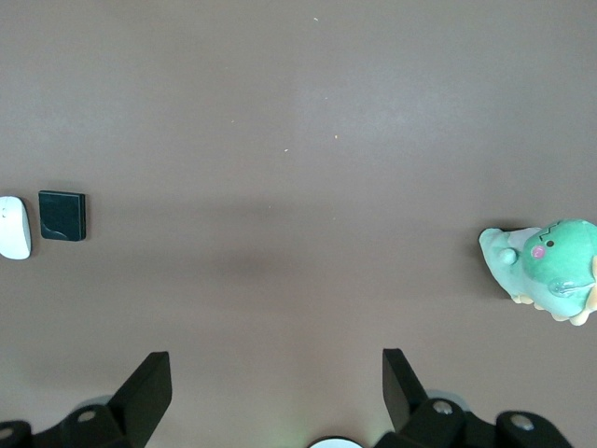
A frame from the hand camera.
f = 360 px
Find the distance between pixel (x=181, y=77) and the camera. Around 575mm.
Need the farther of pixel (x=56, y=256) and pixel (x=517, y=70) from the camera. Pixel (x=56, y=256), I'd say.
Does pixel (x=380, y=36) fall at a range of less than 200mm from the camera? no
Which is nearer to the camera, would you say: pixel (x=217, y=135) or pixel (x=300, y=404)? Pixel (x=217, y=135) is nearer the lens.
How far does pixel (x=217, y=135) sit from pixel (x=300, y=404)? ~513mm
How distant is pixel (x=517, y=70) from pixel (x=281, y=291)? My estimate is 515mm.
